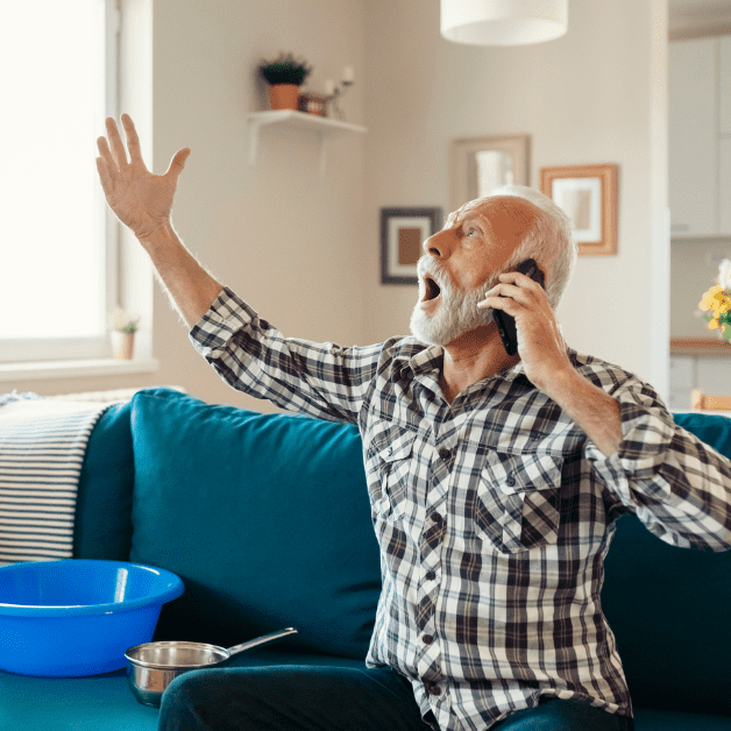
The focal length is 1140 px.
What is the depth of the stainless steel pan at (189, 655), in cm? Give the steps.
Endpoints: (125, 658), (296, 631)
Actual size: about 27.0 cm
Apparent size = sqrt((296 - 125)^2 + (658 - 631)^2) = 173 px
Depth = focal length * actual size / apparent size = 1140 * 27.0 / 173 = 177.9 cm
